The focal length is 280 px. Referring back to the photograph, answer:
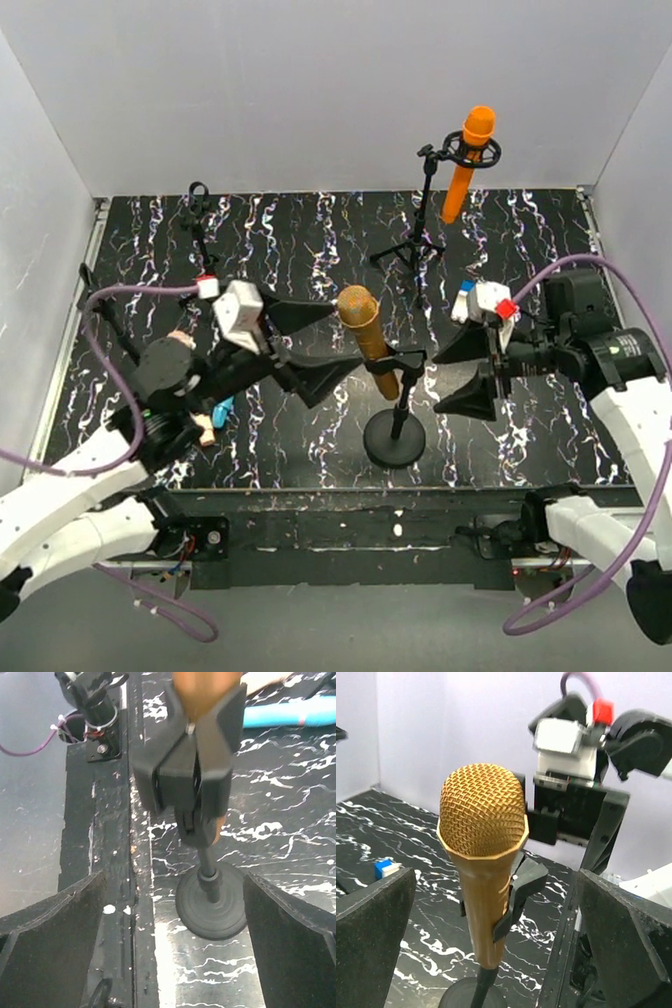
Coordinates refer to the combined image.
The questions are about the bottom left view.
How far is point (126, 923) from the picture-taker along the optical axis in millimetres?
402

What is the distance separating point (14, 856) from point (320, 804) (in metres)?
0.510

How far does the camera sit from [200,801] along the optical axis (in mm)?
114

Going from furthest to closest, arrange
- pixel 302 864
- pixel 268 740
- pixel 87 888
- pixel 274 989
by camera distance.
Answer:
pixel 268 740, pixel 302 864, pixel 87 888, pixel 274 989

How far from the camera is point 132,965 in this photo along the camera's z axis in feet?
1.242

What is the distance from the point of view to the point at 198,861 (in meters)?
0.413

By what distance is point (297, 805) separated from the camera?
1.367 feet

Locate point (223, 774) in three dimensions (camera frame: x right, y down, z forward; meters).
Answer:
(0.020, -0.023, 0.097)

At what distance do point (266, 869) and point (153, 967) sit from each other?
0.207 m

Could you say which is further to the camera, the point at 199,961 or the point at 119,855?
the point at 119,855

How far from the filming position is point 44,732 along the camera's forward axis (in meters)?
0.587

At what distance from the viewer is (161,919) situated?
1.283ft

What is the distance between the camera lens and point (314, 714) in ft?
1.433

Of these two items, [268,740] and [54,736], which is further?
[54,736]

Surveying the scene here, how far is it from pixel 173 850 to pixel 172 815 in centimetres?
6.2

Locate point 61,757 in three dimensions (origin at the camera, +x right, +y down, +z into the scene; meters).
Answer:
(-0.210, -0.164, 0.549)

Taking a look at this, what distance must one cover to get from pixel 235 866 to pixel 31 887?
1.073 feet

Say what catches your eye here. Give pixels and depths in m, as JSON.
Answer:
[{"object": "light blue microphone", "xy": [294, 712], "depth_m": 0.446}]
